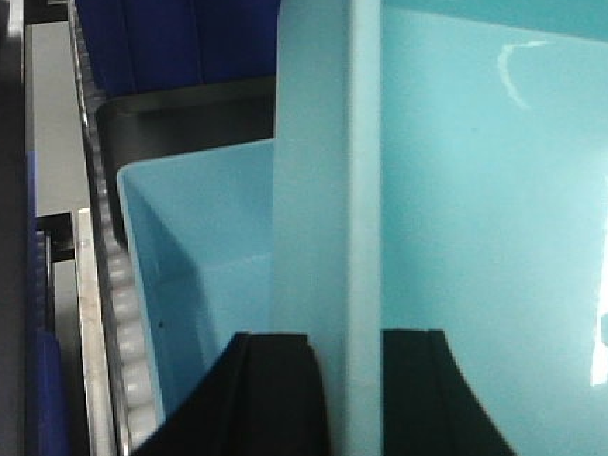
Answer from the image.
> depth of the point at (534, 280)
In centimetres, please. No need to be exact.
Around 21 centimetres
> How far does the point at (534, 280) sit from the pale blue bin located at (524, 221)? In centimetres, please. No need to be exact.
Around 2 centimetres
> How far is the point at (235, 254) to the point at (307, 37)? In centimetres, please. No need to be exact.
Around 36 centimetres
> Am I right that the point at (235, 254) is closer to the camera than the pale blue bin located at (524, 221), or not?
No
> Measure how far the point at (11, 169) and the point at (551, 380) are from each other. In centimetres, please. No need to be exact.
Around 52 centimetres
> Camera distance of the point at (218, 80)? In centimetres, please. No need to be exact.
Around 70 centimetres
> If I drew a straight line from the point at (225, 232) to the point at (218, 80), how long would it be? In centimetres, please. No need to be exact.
Around 25 centimetres
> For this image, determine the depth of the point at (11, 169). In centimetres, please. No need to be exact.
Around 60 centimetres
